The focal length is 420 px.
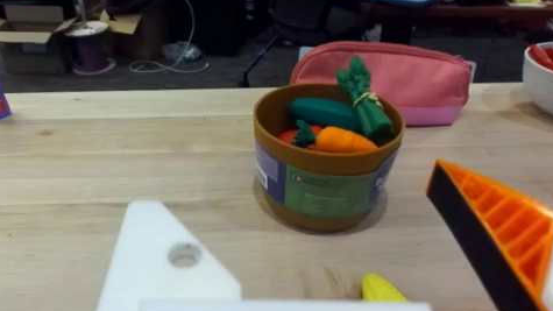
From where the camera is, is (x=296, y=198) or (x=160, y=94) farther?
(x=160, y=94)

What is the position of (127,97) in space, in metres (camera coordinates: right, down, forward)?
(-0.231, -0.090, 0.636)

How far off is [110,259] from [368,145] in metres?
0.252

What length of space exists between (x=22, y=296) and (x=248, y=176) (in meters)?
0.249

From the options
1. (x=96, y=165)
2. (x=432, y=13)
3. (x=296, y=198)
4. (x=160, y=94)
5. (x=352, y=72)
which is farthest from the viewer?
(x=432, y=13)

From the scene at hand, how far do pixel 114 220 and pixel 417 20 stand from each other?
145.9 centimetres

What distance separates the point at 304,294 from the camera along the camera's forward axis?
0.355 m

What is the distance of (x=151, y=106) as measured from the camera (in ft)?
2.014

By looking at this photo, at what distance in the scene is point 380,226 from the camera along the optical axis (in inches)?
16.79

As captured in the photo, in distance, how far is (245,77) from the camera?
2633 mm

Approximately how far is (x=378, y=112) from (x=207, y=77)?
2.533 meters

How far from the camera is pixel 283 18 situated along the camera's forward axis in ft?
7.600

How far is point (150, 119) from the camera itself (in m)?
0.581

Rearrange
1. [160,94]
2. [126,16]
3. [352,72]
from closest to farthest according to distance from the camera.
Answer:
[352,72], [160,94], [126,16]

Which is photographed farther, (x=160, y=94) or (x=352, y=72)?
(x=160, y=94)

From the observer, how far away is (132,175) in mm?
476

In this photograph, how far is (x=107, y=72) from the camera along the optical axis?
285.8 cm

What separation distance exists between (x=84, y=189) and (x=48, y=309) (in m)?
0.156

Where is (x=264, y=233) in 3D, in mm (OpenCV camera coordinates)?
(-12, 75, 409)

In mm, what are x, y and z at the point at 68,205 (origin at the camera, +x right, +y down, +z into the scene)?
(-218, 53, 427)

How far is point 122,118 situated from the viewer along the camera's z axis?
582 millimetres

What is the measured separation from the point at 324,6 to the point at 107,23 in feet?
5.601

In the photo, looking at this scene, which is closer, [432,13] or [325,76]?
[325,76]
